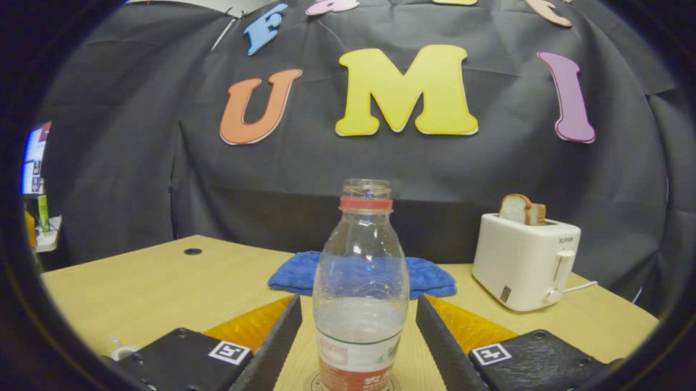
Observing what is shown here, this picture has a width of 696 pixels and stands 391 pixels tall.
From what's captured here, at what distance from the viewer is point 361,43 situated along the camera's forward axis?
0.569 meters

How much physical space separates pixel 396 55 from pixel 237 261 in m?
0.766

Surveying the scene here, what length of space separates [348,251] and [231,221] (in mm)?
733

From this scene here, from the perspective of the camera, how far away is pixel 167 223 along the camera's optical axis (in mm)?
777

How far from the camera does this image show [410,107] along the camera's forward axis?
0.514m

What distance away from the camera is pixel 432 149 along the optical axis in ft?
1.637

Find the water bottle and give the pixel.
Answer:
(361, 308)

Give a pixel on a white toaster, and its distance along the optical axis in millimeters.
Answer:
(525, 261), 259 millimeters

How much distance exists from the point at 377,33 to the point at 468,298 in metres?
0.844

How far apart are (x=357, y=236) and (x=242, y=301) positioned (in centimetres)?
33.6

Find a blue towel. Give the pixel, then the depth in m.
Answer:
[428, 275], 0.419 m

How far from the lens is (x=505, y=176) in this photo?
436mm

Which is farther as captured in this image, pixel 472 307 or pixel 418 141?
pixel 418 141

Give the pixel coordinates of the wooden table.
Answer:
(140, 278)

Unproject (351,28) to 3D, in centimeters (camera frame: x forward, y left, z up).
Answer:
(58.6, -0.1, 65.5)

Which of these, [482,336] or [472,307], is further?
[472,307]

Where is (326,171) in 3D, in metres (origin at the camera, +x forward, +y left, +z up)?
(0.594, 0.057, 0.069)

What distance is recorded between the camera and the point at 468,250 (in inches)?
19.61

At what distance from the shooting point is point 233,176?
2.338 ft

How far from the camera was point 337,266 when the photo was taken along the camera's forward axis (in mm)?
115

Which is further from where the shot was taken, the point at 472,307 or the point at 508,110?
the point at 508,110
